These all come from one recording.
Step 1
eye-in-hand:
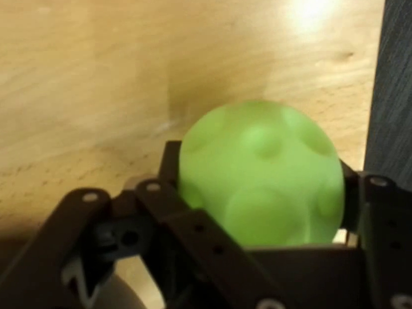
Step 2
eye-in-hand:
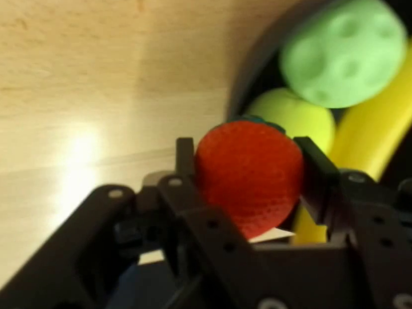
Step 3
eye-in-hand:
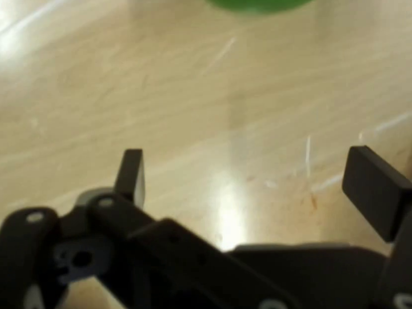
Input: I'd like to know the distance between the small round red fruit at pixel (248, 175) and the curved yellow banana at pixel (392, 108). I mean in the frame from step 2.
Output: 15.4 centimetres.
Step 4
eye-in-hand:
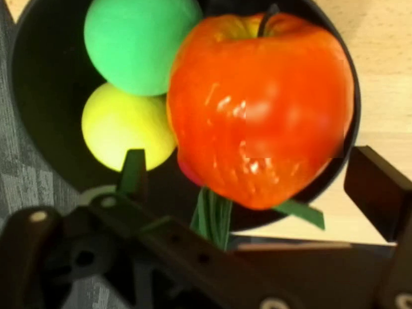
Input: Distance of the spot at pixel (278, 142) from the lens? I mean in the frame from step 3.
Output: 21.8 centimetres.
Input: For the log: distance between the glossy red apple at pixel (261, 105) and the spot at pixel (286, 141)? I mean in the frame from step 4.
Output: 1.6 centimetres.
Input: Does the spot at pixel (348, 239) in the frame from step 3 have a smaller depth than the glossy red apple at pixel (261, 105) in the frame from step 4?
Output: No.
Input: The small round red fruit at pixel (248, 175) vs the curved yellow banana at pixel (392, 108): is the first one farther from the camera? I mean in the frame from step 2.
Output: No.
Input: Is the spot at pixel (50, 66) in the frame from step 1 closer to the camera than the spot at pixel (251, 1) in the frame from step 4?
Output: Yes.
